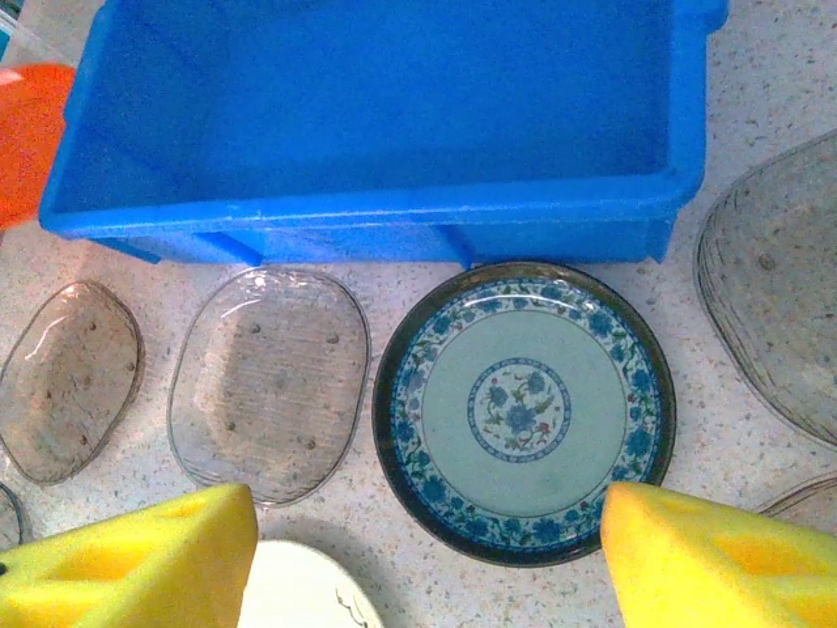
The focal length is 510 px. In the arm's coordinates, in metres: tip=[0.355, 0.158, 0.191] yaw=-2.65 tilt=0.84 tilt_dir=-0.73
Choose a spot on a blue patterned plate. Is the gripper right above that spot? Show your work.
Blue patterned plate: pixel (523, 406)
Where the gripper would land: (555, 495)
Offset right in the image ≈ -0.013 m
Offset up in the image ≈ 0.044 m
Image right, in the arm's axes = (cos(yaw), sin(yaw)) = (cos(-2.65), sin(-2.65)) = (-0.882, -0.472)
Image up, in the arm's axes = (-sin(yaw), cos(yaw)) = (0.472, -0.882)
Move = offset right × image right + offset up × image up = -0.013 × (-0.882, -0.472) + 0.044 × (0.472, -0.882) = (0.032, -0.033) m
New position = tip + move = (0.355, 0.158) + (0.032, -0.033) = (0.387, 0.125) m
Length of the move = √(0.032² + (-0.033)²) = 0.046 m
Lined up (within 0.02 m)? 0.046 ≥ 0.02, so no
